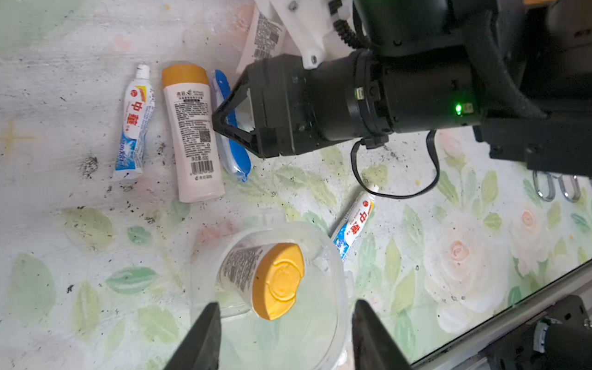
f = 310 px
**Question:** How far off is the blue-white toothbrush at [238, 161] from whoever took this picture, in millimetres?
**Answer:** Approximately 292 mm.

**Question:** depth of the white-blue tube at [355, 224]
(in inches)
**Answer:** Approximately 13.1 in.

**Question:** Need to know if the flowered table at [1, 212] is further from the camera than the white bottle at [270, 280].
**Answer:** Yes.

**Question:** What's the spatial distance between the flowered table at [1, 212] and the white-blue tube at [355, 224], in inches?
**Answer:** Approximately 11.8 in.

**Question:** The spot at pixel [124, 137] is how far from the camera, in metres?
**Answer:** Approximately 0.255 m.

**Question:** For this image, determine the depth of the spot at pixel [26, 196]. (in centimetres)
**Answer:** Approximately 23.7 cm.

